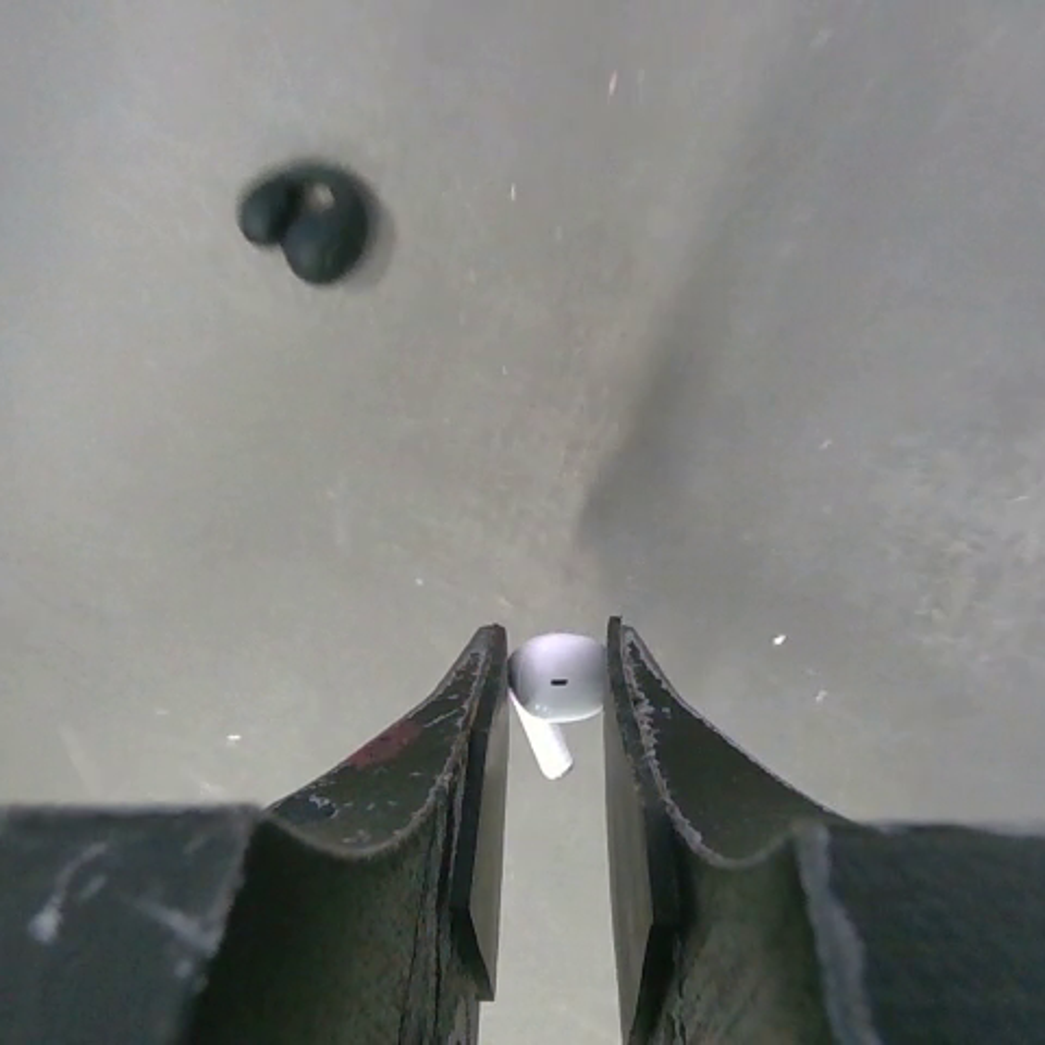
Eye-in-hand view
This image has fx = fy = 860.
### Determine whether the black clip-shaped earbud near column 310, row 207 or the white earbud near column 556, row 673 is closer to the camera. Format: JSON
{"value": "white earbud"}

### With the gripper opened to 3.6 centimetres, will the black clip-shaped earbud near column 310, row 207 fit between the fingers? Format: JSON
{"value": true}

